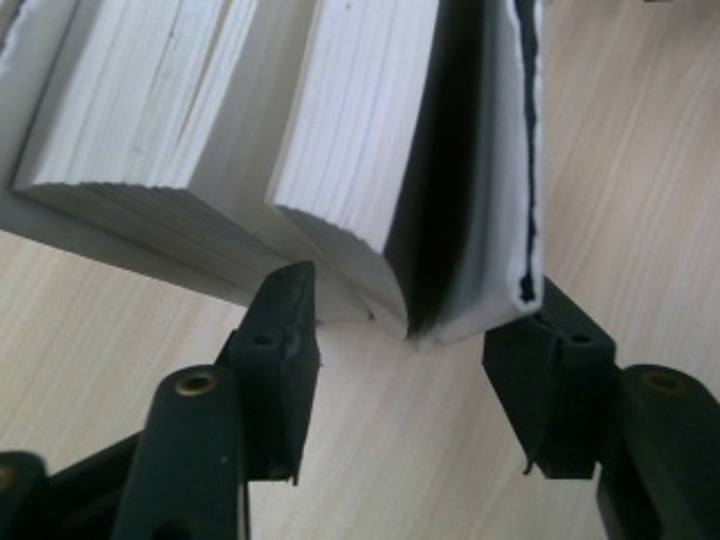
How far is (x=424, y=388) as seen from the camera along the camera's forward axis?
0.248 meters

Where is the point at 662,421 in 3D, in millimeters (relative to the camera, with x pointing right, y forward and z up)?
(38, 61, -19)

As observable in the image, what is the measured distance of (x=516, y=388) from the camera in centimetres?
9.0

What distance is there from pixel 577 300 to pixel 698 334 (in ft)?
0.192

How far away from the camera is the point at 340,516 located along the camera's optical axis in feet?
0.788

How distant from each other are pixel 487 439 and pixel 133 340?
194 mm

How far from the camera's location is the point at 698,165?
25.2cm

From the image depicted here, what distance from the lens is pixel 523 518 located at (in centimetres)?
23.2

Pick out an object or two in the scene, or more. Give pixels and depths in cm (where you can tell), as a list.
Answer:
- pale wooden table (669, 169): 25.4 cm
- thick white paperback book (250, 169)

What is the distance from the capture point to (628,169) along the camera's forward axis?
25.6cm

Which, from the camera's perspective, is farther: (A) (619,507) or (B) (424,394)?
(B) (424,394)

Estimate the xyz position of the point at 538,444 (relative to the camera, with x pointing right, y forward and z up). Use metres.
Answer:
(0.029, 0.079, -0.028)

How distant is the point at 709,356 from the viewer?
0.773 ft

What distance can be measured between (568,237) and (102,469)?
0.240 m

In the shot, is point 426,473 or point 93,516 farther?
point 426,473

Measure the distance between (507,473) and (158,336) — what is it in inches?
7.65

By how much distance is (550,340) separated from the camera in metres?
0.076

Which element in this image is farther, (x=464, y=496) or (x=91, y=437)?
(x=91, y=437)
